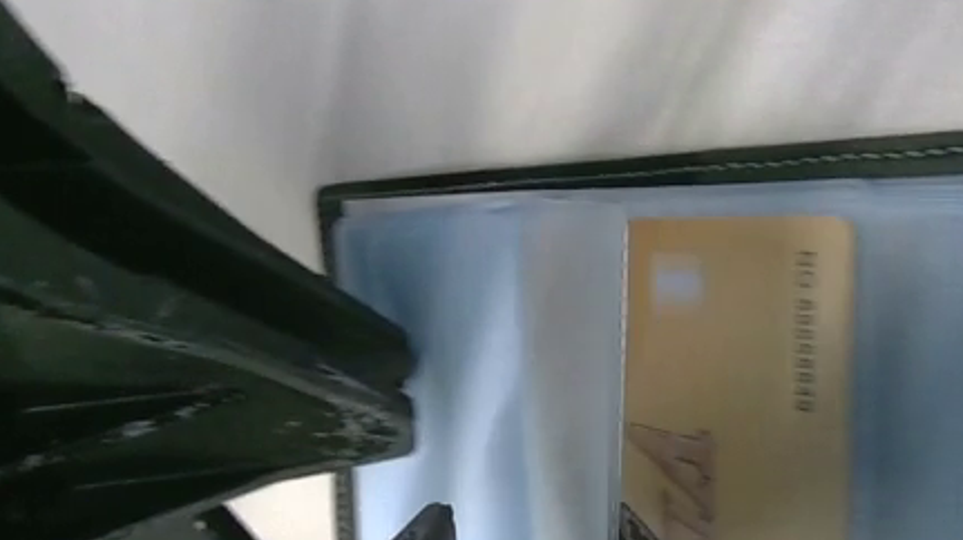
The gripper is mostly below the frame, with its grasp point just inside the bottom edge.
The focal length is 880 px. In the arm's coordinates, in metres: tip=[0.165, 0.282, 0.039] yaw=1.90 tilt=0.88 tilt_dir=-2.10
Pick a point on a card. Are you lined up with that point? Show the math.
Card: pixel (740, 300)
Where the gripper would land if lowered straight down: (577, 497)
Gap right in the image ≈ 0.027 m
Gap up in the image ≈ 0.038 m
Image right, in the arm's axes = (cos(yaw), sin(yaw)) = (cos(1.90), sin(1.90)) = (-0.323, 0.946)
Image up, in the arm's axes = (-sin(yaw), cos(yaw)) = (-0.946, -0.323)
Move = gap right × image right + gap up × image up = 0.027 × (-0.323, 0.946) + 0.038 × (-0.946, -0.323) = (-0.045, 0.013) m
New position = tip + move = (0.165, 0.282) + (-0.045, 0.013) = (0.120, 0.295) m
Distance to move = √((-0.045)² + 0.013²) = 0.047 m
Lined up (within 0.02 m)? 0.047 ≥ 0.02, so no
